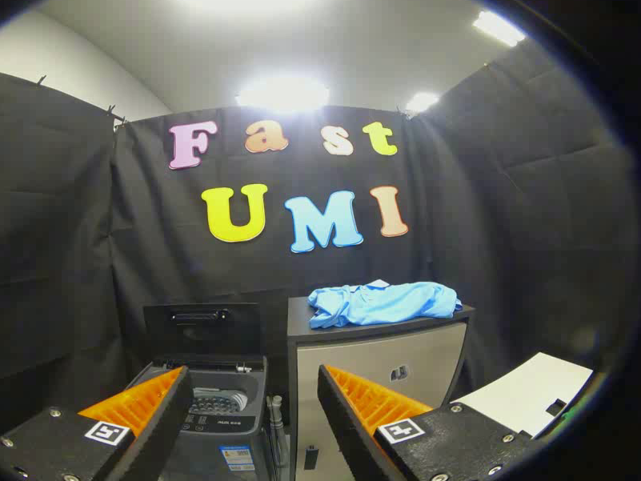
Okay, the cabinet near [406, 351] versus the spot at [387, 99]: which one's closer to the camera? The cabinet near [406, 351]
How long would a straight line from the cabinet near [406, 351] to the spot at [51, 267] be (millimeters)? Roughly 1127 mm
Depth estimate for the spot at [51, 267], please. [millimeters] Roughly 557 mm
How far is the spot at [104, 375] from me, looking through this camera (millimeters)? Roughly 667 mm
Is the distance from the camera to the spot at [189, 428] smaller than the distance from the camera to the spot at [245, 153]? Yes
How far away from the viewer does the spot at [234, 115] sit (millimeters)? Roughly 1260 mm
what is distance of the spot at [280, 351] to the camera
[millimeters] Roughly 1118 mm
